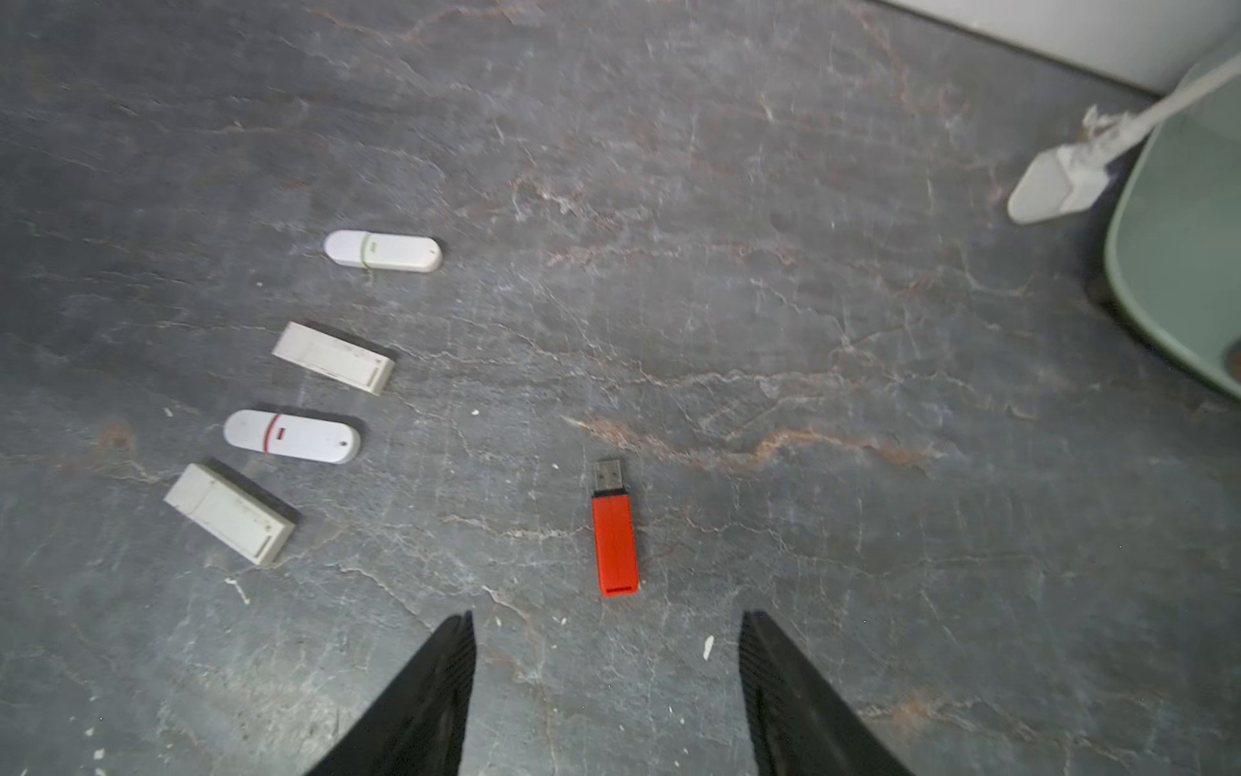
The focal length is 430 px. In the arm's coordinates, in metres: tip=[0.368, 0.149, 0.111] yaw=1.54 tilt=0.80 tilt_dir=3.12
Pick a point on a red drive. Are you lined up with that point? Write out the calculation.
Red drive: at (615, 544)
Where the gripper would land if it went straight down: (613, 592)
Offset right in the picture ≈ 0.000 m
Offset up in the picture ≈ 0.018 m
Picture right, in the arm's axes = (cos(yaw), sin(yaw)) = (cos(1.54), sin(1.54)) = (0.031, 1.000)
Picture up, in the arm's axes = (-sin(yaw), cos(yaw)) = (-1.000, 0.031)
Move = offset right * picture right + offset up * picture up = 0.000 * (0.031, 1.000) + 0.018 * (-1.000, 0.031) = (-0.018, 0.001) m
Goal = tip + move = (0.368, 0.149) + (-0.018, 0.001) = (0.350, 0.150) m
Length of the move = sqrt((-0.018)^2 + 0.001^2) = 0.018 m
Lined up (within 0.02 m)? 0.018 < 0.02, so yes
